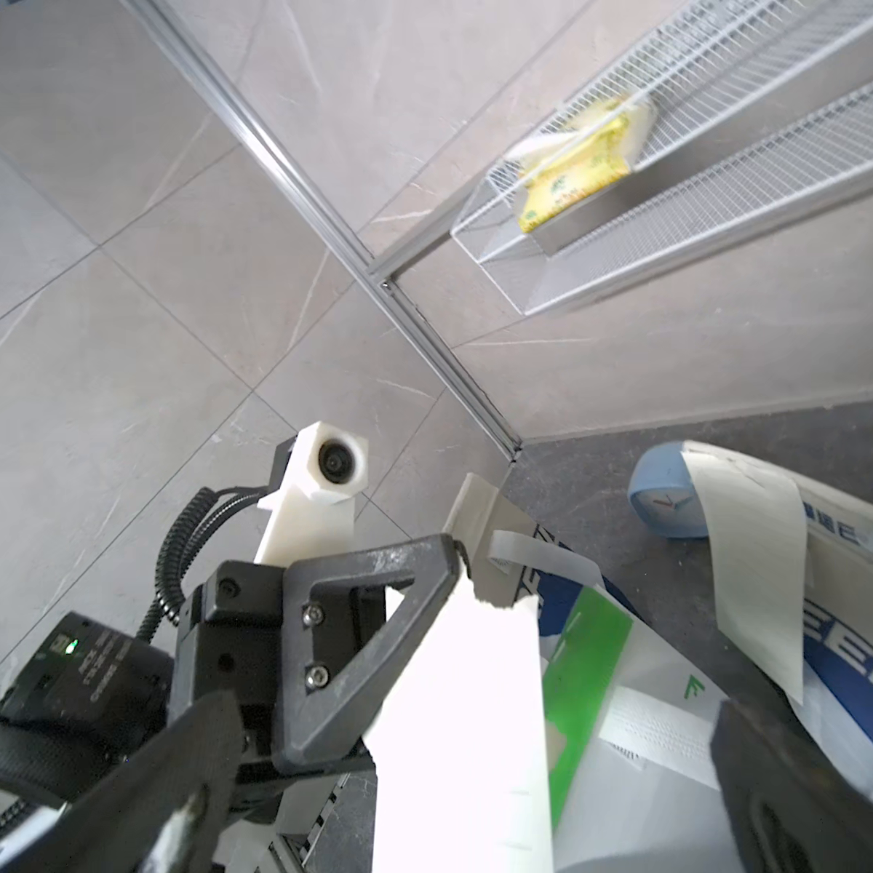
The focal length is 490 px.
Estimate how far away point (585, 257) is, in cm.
56.7
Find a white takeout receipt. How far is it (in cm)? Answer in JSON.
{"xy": [460, 717], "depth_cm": 13.6}
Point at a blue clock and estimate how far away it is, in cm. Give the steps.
Position in the image: (664, 495)
Edges: (649, 449), (676, 538)
Span in pixels = sqrt((676 - 649)^2 + (538 - 449)^2) = 93 px
Physical span: about 10.7 cm
Depth = focal length * physical span / span in pixels = 490 * 10.7 / 93 = 56.4 cm
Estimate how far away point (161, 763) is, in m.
0.075
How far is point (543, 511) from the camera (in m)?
0.801
